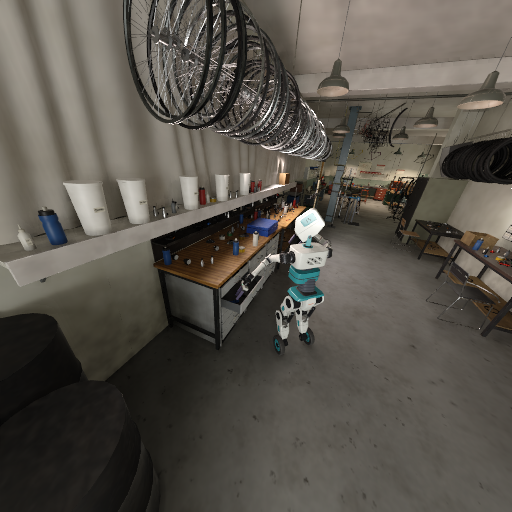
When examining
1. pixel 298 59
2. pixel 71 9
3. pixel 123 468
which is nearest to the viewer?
pixel 123 468

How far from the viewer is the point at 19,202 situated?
3.266 ft

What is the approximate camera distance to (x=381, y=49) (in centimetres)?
298.1

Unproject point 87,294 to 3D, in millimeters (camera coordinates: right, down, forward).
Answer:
(-1312, 300, 1465)

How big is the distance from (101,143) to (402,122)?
29.973 ft

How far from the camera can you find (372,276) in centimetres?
384.1

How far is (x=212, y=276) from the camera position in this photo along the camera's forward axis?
1.819 m

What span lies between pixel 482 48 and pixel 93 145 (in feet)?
17.201

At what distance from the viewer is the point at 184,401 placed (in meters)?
1.669

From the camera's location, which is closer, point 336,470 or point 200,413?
point 336,470

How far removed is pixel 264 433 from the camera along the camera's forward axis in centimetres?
150.8

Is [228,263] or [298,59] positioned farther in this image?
[298,59]

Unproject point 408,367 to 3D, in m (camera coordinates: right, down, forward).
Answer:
(1.702, 1.245, 2.100)

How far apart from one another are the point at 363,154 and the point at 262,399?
16087 millimetres

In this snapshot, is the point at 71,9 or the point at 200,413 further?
the point at 200,413

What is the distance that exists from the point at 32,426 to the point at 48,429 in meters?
0.069

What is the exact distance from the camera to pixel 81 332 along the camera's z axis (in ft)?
4.886

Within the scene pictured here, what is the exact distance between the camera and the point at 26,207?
1029mm

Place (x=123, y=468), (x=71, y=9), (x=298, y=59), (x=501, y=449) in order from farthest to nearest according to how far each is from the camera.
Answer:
1. (x=298, y=59)
2. (x=501, y=449)
3. (x=71, y=9)
4. (x=123, y=468)

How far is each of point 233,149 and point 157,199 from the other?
153.6cm

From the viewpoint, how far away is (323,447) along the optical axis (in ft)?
4.777

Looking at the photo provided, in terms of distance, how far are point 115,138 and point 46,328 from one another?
1271 millimetres

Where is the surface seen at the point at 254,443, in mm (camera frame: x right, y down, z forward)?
(-12, 1446, 1451)
